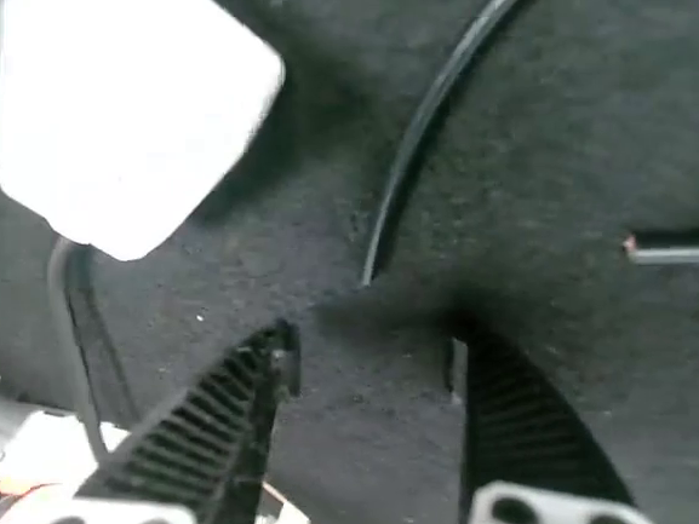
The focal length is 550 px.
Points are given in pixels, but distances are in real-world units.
the point at (334, 511)–the point at (192, 239) distance: 126 millimeters.
the point at (334, 511) distance from lens: 197 millimeters.
depth reading for the point at (584, 403): 124 millimeters.
